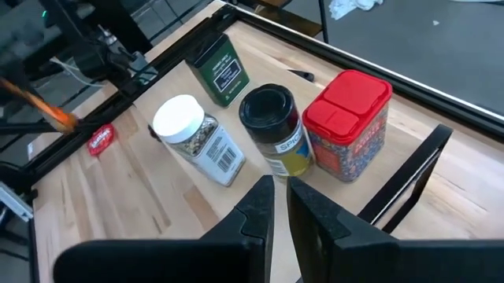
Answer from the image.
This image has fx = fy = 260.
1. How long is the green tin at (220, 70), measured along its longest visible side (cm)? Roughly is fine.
9 cm
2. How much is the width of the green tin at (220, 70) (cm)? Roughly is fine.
6 cm
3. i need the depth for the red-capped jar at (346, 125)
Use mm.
190 mm
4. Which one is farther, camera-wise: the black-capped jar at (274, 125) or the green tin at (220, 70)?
the green tin
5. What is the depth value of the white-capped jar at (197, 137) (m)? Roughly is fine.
0.23 m
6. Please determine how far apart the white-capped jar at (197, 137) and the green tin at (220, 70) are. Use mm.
129 mm
